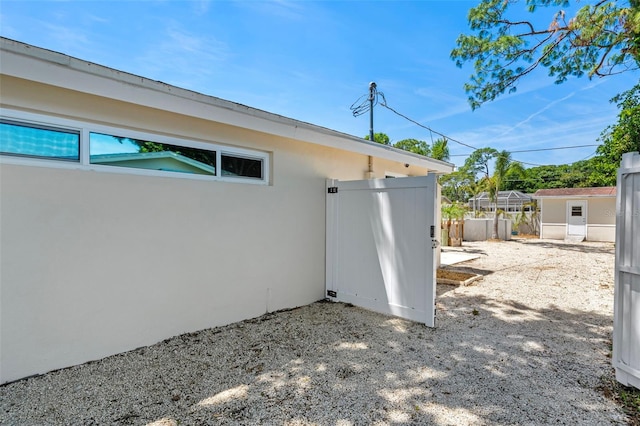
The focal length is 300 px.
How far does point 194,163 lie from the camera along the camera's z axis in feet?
12.6

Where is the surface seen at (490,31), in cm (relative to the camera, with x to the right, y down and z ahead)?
(378, -402, 659)

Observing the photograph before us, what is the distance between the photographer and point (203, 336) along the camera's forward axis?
3719 mm

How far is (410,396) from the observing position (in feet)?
8.39

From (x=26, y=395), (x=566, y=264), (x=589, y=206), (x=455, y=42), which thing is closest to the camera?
(x=26, y=395)

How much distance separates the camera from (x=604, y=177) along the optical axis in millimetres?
17906

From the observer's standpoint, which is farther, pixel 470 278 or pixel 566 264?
pixel 566 264

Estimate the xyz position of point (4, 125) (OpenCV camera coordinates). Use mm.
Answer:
(-2781, -771, 2621)

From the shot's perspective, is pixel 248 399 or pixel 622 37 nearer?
pixel 248 399

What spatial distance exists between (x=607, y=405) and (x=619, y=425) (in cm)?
31

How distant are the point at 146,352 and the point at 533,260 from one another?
11.8 meters

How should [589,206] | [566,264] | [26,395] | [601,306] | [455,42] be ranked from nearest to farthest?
1. [26,395]
2. [601,306]
3. [455,42]
4. [566,264]
5. [589,206]

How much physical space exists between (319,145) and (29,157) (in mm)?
3692

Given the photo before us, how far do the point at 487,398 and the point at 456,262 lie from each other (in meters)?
7.72

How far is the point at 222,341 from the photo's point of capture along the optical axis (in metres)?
3.61

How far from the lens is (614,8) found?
16.7 ft

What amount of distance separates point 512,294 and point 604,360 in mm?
2874

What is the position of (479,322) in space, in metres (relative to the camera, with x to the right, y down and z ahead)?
(2.36, 1.62, 4.39)

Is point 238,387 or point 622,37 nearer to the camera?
point 238,387

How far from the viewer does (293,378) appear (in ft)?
9.30

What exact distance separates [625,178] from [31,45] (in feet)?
16.6

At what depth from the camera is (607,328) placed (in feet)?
13.6

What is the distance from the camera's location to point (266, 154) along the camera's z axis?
4582 mm
